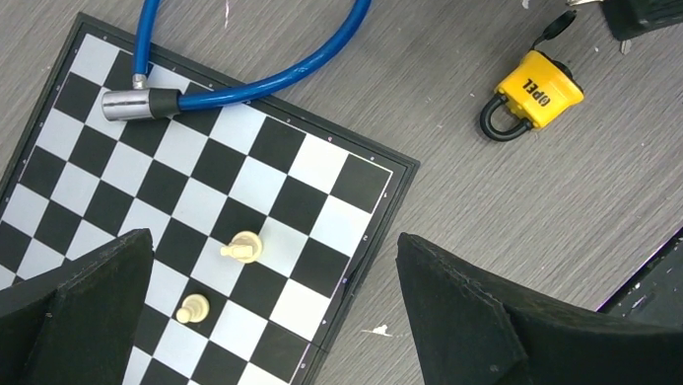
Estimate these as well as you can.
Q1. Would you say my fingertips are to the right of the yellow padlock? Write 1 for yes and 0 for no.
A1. 0

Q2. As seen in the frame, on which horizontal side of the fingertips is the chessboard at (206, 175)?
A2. left

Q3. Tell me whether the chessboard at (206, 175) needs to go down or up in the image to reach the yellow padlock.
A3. up

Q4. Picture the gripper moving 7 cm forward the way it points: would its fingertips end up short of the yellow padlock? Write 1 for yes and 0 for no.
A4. 1

